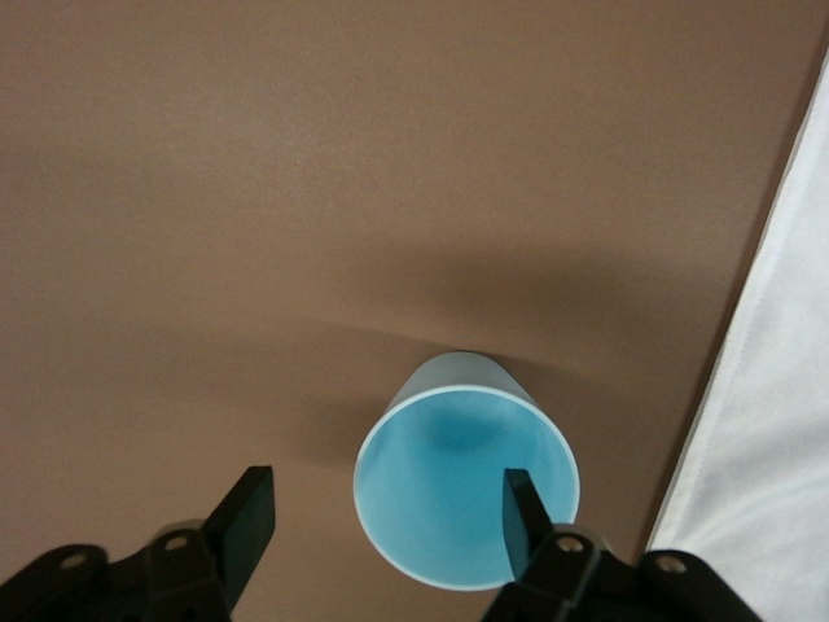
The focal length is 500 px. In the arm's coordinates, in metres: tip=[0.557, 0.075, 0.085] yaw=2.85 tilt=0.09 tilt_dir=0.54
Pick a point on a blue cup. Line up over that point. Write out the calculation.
Blue cup: at (461, 424)
Going straight down, the gripper lands at: (404, 429)
Error right in the picture ≈ 0.026 m
Error up in the picture ≈ -0.004 m
Picture right, in the arm's axes = (cos(yaw), sin(yaw)) = (cos(2.85), sin(2.85)) = (-0.958, 0.287)
Picture up, in the arm's axes = (-sin(yaw), cos(yaw)) = (-0.287, -0.958)
Move = error right × picture right + error up × picture up = 0.026 × (-0.958, 0.287) + (-0.004) × (-0.287, -0.958) = (-0.024, 0.011) m
New position = tip + move = (0.557, 0.075) + (-0.024, 0.011) = (0.533, 0.086) m
Length of the move = √((-0.024)² + 0.011²) = 0.026 m
Already lined up (within 0.02 m)? 0.026 ≥ 0.02, so no
